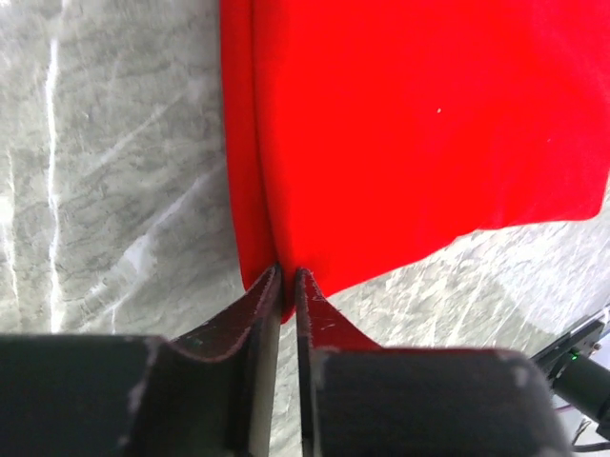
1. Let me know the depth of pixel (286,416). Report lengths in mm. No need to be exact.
233
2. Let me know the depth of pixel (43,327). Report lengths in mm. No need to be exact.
135
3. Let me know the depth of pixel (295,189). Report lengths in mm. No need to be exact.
160
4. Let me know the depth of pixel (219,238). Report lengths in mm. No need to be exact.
158
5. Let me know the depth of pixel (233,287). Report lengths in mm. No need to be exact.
172
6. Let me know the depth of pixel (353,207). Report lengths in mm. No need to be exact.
180
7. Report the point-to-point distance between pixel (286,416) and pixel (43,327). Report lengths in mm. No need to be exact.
153
